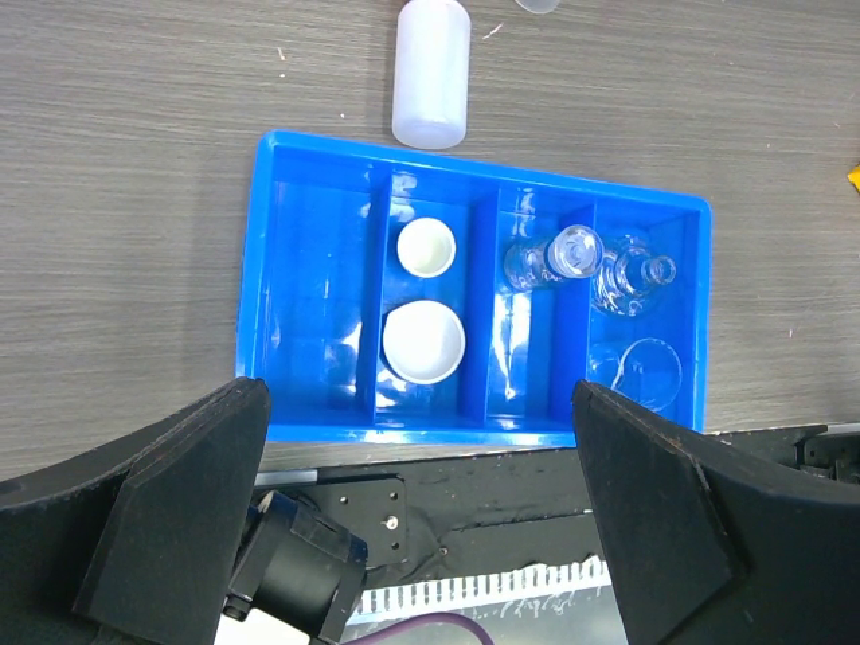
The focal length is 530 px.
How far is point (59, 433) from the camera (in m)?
0.377
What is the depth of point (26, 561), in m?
0.059
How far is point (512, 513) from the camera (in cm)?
45.8
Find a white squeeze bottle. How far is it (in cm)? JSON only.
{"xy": [434, 27], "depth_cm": 39.7}
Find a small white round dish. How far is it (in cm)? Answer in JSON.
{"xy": [422, 335], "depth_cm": 41.9}
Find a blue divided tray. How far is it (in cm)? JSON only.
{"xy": [332, 202], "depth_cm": 42.4}
